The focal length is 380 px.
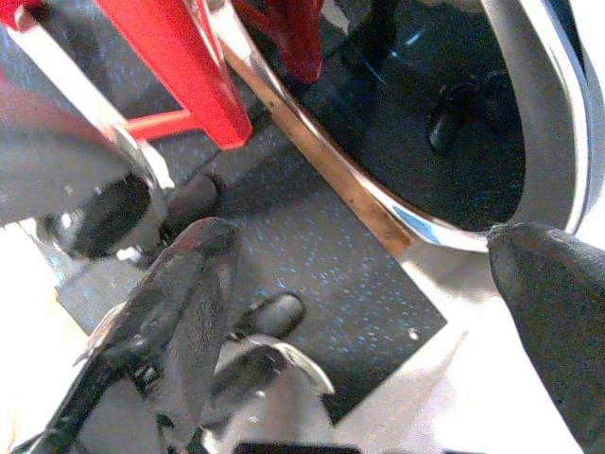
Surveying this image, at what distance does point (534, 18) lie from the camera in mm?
162

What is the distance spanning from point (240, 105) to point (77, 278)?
1.412 feet

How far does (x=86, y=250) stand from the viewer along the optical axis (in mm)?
321

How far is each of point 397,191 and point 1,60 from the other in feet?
2.523

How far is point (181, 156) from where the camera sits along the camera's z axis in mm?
691

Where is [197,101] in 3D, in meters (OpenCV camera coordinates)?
(-0.148, -0.170, 0.533)

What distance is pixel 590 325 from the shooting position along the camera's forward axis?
0.067 meters

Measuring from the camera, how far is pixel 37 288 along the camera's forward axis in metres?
0.700

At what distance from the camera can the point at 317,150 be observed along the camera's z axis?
2.482 ft

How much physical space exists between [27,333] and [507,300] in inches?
33.36

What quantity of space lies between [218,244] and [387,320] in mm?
632

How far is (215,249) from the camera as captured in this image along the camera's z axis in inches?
3.12

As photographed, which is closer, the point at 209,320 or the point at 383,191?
the point at 209,320

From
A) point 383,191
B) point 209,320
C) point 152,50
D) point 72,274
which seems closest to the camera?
point 209,320

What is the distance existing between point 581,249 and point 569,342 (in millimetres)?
18

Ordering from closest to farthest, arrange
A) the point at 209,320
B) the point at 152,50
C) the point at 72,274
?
1. the point at 209,320
2. the point at 152,50
3. the point at 72,274

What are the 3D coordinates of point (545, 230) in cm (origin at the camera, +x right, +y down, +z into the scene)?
(5.5, 0.2, 8.6)

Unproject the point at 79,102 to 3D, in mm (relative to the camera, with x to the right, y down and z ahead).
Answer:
(-415, -225, 706)

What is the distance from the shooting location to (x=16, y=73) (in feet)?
2.352

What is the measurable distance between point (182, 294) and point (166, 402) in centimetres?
1.9

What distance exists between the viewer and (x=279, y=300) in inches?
26.00

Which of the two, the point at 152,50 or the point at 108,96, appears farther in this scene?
the point at 108,96
